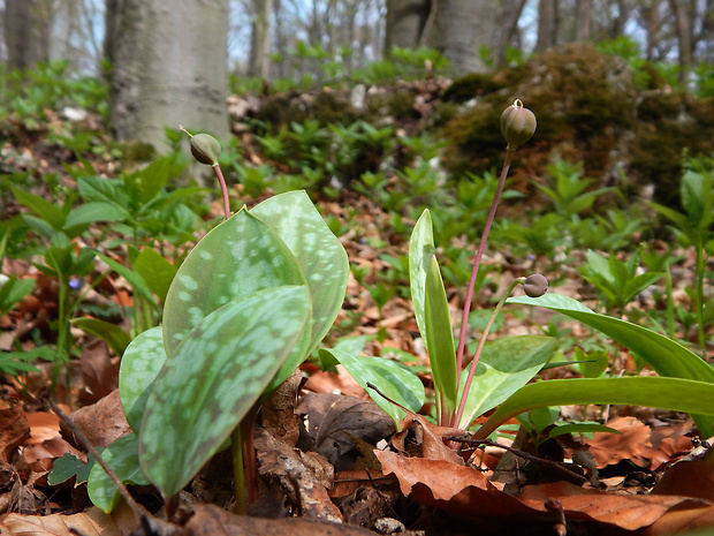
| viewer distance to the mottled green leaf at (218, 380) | 8 inches |
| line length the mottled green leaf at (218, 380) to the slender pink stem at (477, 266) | 5 inches |
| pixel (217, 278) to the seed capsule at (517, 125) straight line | 5 inches |
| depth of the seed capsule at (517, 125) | 11 inches |
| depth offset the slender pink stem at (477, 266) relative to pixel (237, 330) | 3 inches |
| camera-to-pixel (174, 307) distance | 9 inches |
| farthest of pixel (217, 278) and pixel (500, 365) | Pixel (500, 365) |
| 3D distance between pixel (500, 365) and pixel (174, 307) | 6 inches |
